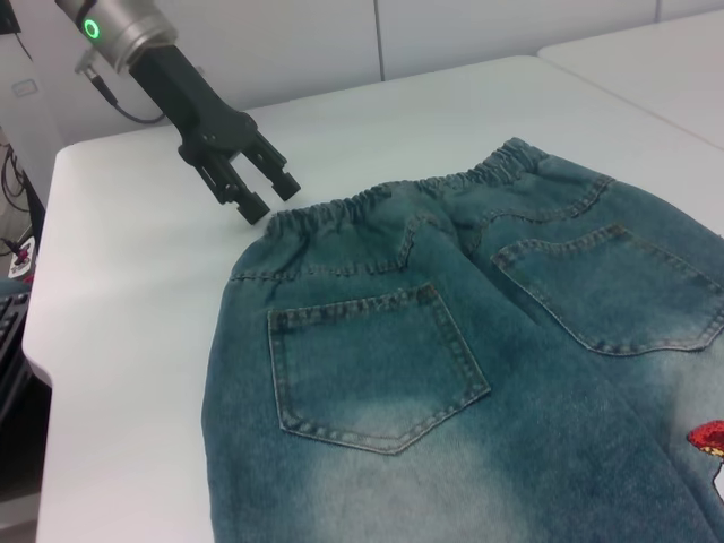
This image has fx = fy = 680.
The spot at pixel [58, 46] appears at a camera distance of 29.4 inches.
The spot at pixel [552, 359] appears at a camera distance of 14.7 inches.
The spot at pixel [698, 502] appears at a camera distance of 11.7 inches.
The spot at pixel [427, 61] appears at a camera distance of 33.7 inches.
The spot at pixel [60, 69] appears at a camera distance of 29.9 inches.
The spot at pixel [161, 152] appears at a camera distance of 28.7 inches.
